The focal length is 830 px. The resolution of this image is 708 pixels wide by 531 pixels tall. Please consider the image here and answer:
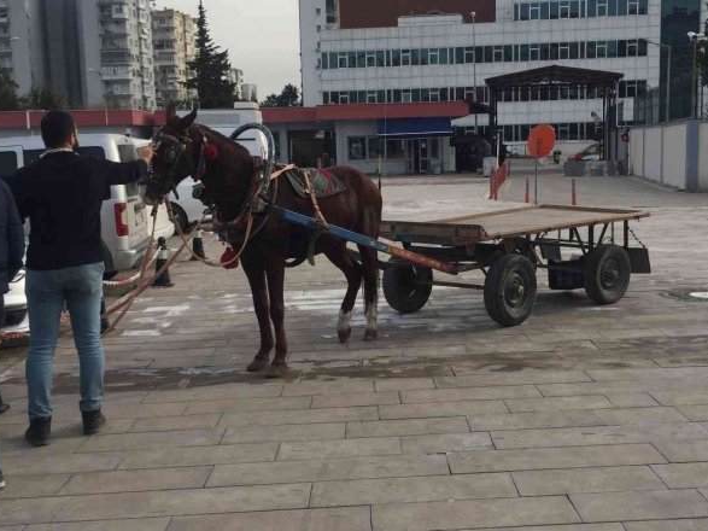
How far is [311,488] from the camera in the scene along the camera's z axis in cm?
451

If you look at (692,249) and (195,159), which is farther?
(692,249)

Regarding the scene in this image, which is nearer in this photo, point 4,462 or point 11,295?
point 4,462

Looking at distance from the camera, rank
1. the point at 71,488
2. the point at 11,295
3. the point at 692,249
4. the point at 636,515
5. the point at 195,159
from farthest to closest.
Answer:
the point at 692,249
the point at 11,295
the point at 195,159
the point at 71,488
the point at 636,515

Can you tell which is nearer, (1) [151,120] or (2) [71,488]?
(2) [71,488]

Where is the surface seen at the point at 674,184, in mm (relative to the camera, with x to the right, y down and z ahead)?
(12320, -3132, 31054)

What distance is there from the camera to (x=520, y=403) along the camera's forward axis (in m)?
5.80

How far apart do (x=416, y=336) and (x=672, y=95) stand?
91.7 ft

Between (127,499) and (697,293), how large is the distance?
7608 mm

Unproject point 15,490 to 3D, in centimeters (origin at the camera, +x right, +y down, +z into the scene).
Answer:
(-185, 123, 470)

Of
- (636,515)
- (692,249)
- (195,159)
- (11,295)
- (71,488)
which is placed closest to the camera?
(636,515)

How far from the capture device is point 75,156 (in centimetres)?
525

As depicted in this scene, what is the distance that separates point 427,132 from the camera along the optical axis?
51020 mm

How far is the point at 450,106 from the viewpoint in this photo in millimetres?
50135

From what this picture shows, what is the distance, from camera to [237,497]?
444 cm

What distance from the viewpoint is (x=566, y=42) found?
73502 millimetres

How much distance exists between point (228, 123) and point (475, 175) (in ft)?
70.1

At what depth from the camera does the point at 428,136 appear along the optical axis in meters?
51.8

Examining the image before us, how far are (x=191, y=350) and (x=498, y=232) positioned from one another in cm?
317

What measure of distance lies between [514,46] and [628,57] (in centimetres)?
1026

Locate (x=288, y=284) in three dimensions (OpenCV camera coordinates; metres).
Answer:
(-0.93, 0.27, 12.01)

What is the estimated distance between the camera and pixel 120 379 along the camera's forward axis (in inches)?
277

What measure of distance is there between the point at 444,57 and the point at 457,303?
6893 centimetres
